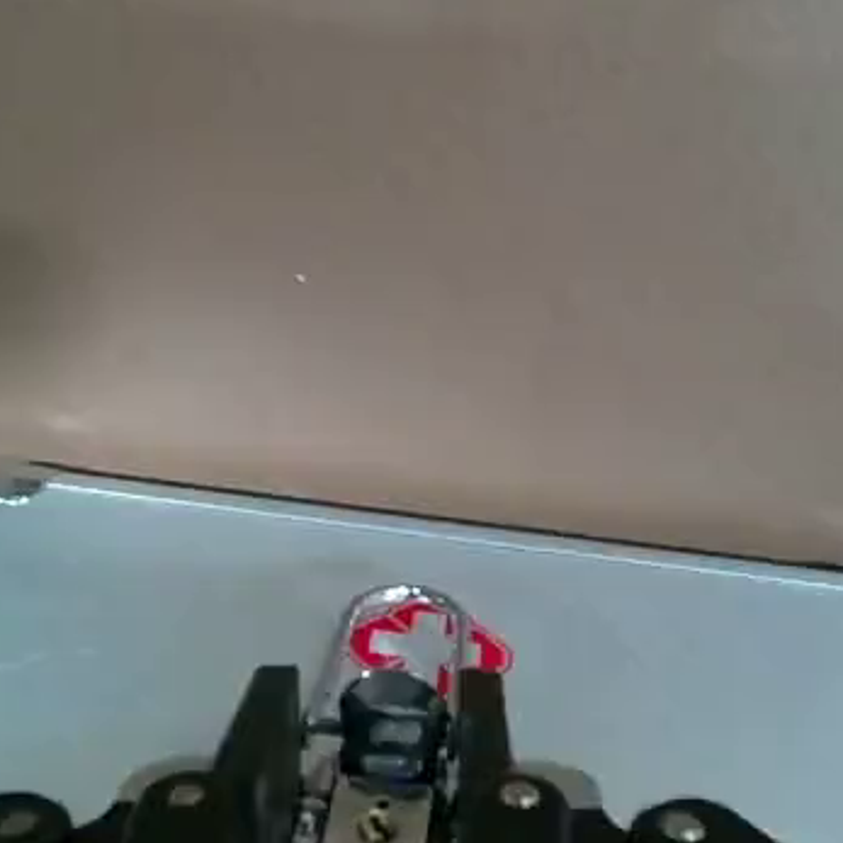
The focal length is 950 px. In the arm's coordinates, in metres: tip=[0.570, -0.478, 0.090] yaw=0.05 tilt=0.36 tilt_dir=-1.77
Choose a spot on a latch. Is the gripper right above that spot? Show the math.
Latch: pixel (382, 722)
Going straight down, the gripper lands at: (382, 719)
Error right in the image ≈ 0.001 m
Error up in the image ≈ 0.009 m
Image right, in the arm's axes = (cos(yaw), sin(yaw)) = (cos(0.05), sin(0.05)) = (0.999, 0.050)
Image up, in the arm's axes = (-sin(yaw), cos(yaw)) = (-0.050, 0.999)
Move = error right * image right + error up * image up = 0.001 * (0.999, 0.050) + 0.009 * (-0.050, 0.999) = (0.001, 0.009) m
Target = tip + move = (0.570, -0.478) + (0.001, 0.009) = (0.571, -0.469) m
Length of the move = sqrt(0.001^2 + 0.009^2) = 0.009 m
Lined up (within 0.02 m)? 0.009 < 0.02, so yes
